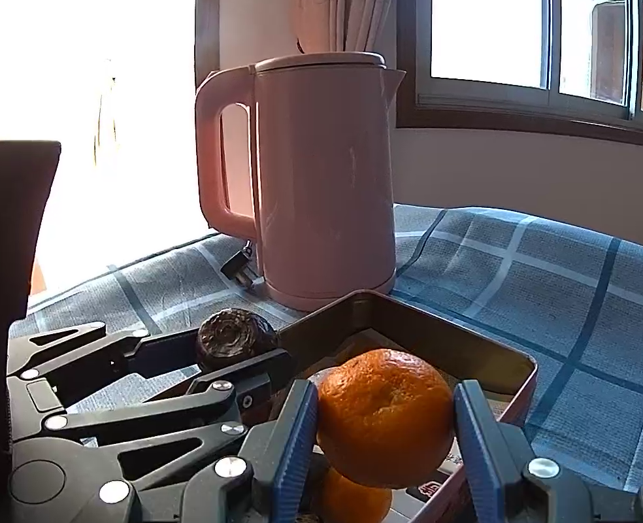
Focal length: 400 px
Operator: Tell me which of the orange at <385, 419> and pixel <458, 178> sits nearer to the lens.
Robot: The orange at <385, 419>.
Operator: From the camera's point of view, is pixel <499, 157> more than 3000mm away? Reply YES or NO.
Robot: NO.
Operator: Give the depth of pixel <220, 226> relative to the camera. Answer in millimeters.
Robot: Approximately 395mm.
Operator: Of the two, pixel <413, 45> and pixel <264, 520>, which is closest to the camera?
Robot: Pixel <264, 520>.
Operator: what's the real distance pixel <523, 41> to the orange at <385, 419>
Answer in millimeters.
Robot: Approximately 1488mm.
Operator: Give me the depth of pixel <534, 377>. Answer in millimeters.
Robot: Approximately 199mm.
